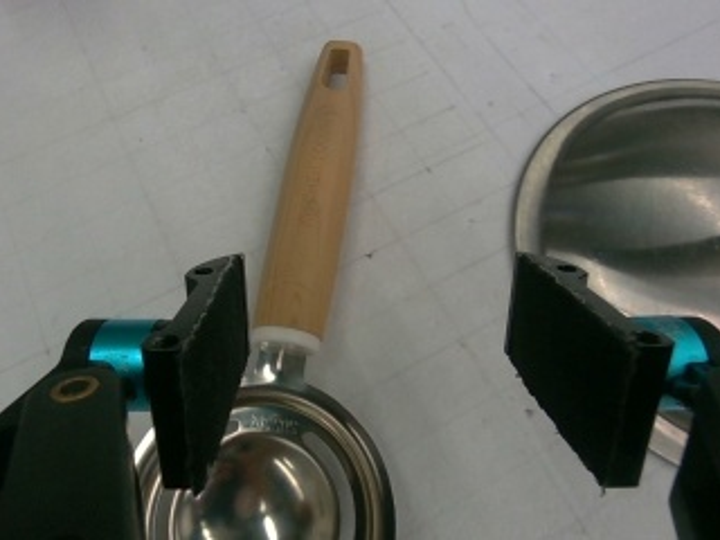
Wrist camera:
- real distance the steel bowl at pixel (x=658, y=187) to point (x=329, y=334) (mm): 123
- point (x=340, y=57) distance from lens (mm): 189
- range to the steel bowl at pixel (x=658, y=187) (mm): 173
- depth reading for the wooden handle at pixel (x=316, y=192) (mm): 156
- Euclidean point (x=329, y=73)–the wooden handle at pixel (x=316, y=192) (mm): 61
- measured depth of point (x=329, y=334) (mm): 156
